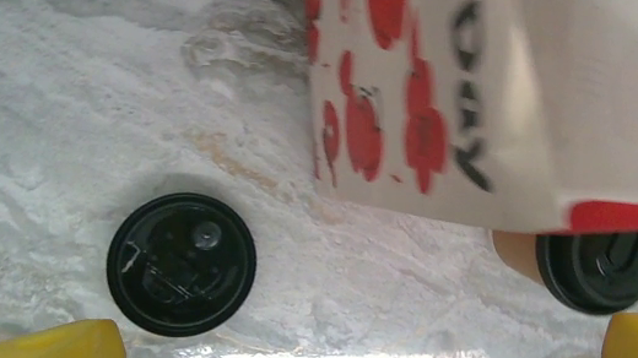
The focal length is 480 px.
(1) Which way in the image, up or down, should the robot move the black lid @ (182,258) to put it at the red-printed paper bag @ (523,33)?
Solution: Up
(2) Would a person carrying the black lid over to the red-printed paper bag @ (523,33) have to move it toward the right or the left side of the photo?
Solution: Right
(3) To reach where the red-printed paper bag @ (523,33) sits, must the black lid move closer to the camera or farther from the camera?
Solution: Closer
